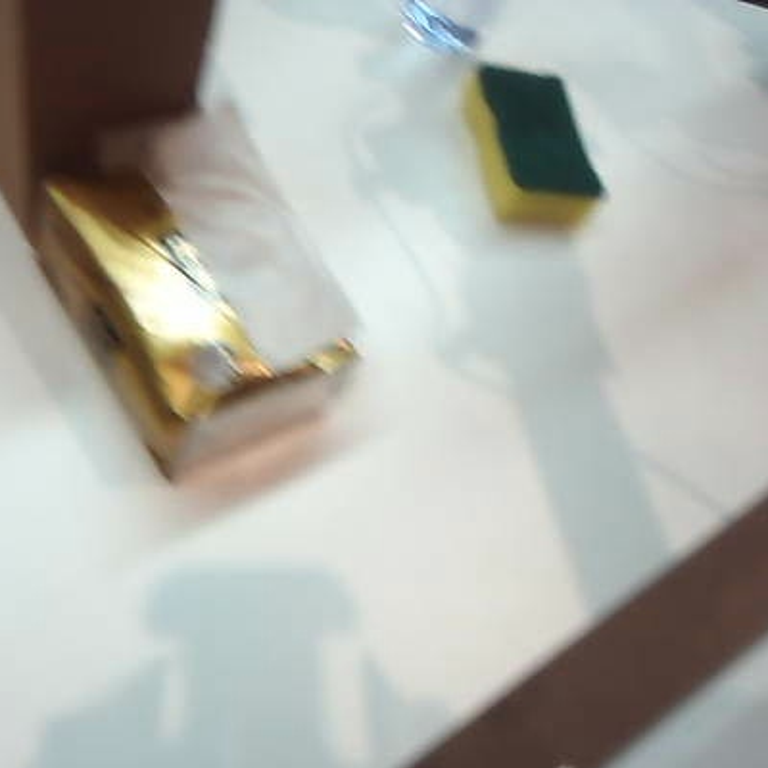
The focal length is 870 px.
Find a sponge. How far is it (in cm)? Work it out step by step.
Position in the image: (542, 181)
Edges: (505, 70), (556, 223)
Apparent size = √((556 - 505)² + (223 - 70)²) = 161 px
Physical size ≈ 11.1 cm
Depth = focal length · physical size / apparent size = 870 · 11.1 / 161 = 60.0 cm
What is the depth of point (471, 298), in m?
0.536
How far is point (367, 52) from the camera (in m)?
0.597
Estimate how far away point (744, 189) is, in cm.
67.0
